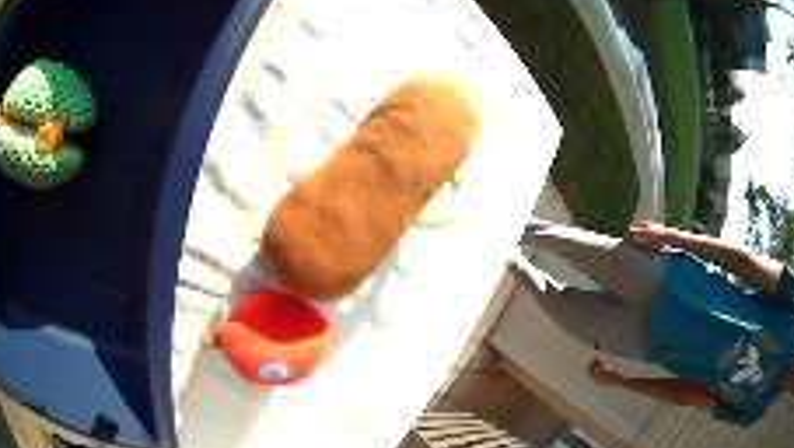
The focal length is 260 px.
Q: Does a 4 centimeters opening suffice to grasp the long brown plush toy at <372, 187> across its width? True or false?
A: false
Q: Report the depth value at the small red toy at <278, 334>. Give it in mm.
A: 177 millimeters
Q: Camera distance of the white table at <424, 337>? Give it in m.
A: 0.333 meters
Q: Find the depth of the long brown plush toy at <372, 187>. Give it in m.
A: 0.162 meters
